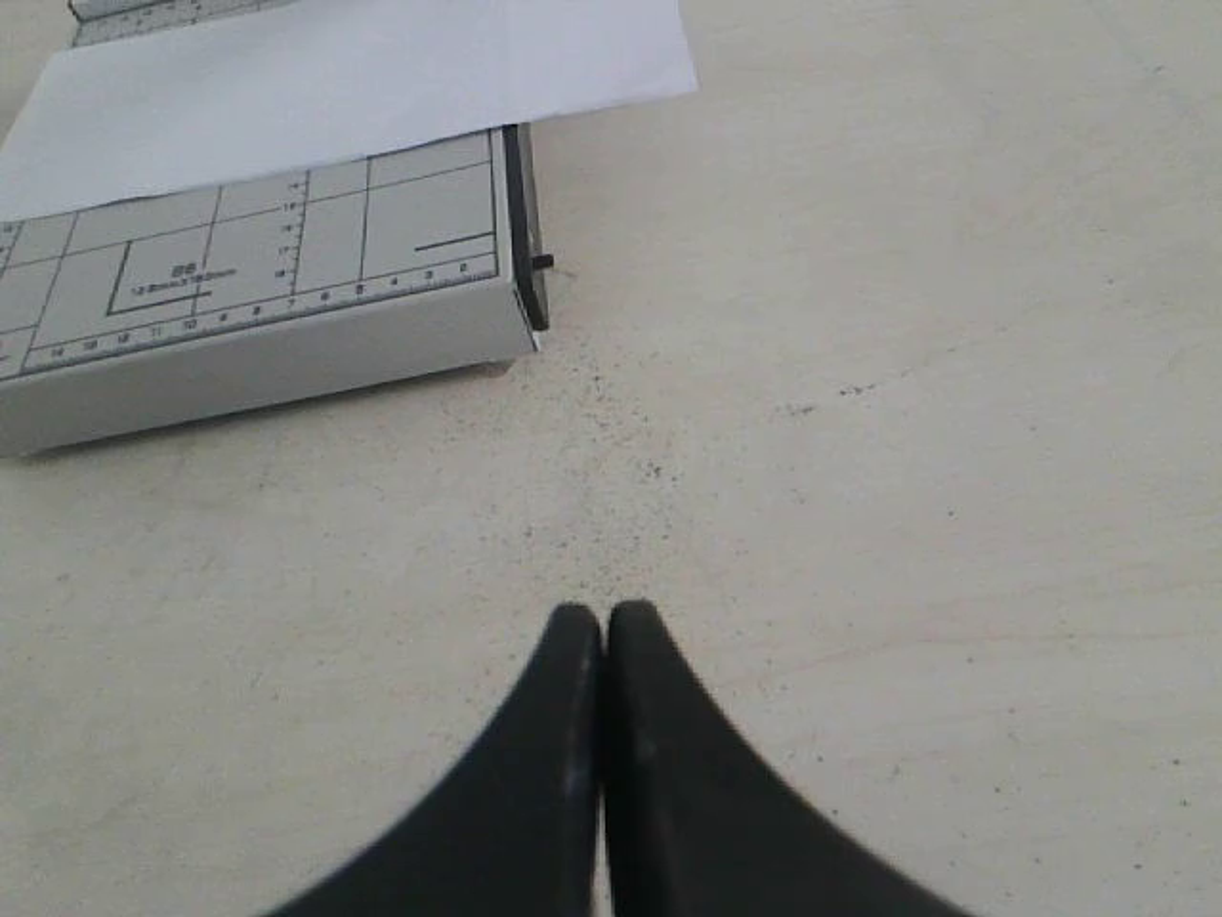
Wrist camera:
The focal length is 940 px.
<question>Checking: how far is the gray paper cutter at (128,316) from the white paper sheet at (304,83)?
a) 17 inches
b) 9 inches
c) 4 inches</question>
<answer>c)</answer>
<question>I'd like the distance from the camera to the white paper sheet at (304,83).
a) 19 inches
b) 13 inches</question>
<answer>b)</answer>
